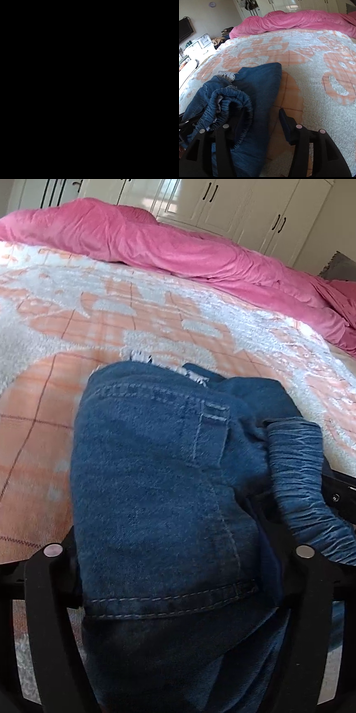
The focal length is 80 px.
The camera is separated from the pants near <257, 87> by 0.140 metres.
The estimated distance from the pants near <257, 87> to the spot at pixel <310, 99> is 0.090 metres.
In this photo, of the spot at pixel <279, 19> and the spot at pixel <310, 99>, the one closer to the camera is the spot at pixel <310, 99>.
The spot at pixel <292, 140> is at a depth of 0.061 metres.
The spot at pixel <232, 151> lies at roughly 0.084 metres from the camera.
The spot at pixel <308, 34> is at a depth of 0.325 metres.
